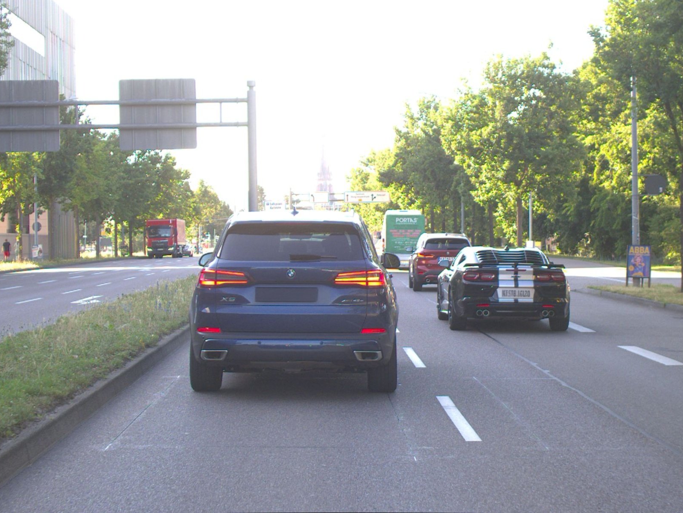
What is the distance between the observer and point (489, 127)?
63.4 metres

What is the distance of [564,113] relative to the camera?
6297cm

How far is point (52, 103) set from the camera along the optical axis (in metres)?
61.6

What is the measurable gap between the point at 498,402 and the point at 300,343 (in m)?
2.14

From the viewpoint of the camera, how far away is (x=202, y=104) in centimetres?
6194

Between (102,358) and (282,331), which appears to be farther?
(102,358)

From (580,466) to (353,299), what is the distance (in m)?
3.42

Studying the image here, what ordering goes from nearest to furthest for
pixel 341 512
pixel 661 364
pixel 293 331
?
pixel 341 512
pixel 293 331
pixel 661 364

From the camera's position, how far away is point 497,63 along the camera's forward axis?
2527 inches

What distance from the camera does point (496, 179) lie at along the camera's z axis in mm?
72500

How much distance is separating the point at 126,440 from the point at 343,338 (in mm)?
2605

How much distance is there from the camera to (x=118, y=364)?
14765 mm

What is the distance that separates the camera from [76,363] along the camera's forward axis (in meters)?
14.2

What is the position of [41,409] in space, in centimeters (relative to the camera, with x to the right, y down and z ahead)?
(-221, 112, 1077)

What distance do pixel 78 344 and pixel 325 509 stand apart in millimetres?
8608

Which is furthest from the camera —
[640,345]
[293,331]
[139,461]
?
[640,345]

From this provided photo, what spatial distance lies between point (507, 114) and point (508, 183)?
10.5ft

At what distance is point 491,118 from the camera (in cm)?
6423

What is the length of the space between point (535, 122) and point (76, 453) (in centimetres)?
5375

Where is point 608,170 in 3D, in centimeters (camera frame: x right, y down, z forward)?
(1406, -449, 7690)

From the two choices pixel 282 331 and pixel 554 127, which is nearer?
pixel 282 331

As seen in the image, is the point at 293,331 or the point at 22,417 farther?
the point at 293,331

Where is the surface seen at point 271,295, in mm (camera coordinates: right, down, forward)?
(-598, 332, 12557)
